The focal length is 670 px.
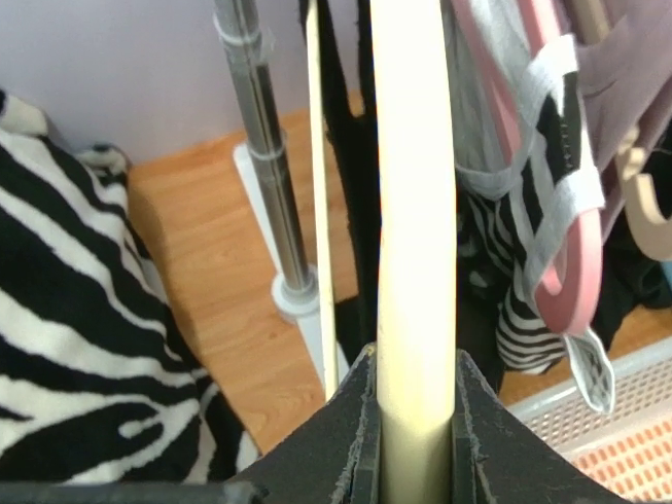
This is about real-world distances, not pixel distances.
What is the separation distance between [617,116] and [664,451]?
396 mm

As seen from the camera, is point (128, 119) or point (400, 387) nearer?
point (400, 387)

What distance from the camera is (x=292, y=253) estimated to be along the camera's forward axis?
0.575 m

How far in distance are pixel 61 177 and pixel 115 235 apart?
0.216 feet

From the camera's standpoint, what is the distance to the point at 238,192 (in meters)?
0.747

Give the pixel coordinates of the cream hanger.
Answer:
(413, 208)

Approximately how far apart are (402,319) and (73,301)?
46.7cm

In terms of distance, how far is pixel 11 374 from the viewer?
46.8 cm

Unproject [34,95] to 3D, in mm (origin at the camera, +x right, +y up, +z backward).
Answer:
(-275, 144, -659)

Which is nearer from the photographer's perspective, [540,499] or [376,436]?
[540,499]

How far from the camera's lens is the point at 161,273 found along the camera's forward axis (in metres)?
0.712

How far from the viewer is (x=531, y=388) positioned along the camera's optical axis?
0.594m

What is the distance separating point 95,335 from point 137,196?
270 mm

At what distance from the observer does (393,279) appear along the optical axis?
0.106 meters

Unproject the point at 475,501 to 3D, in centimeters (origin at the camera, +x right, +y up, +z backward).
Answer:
(1.6, -2.9, -7.4)

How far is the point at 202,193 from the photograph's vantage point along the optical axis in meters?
0.751

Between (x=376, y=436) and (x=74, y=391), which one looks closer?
(x=376, y=436)

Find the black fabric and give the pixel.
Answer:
[349,163]

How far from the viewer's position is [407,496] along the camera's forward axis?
0.099 metres
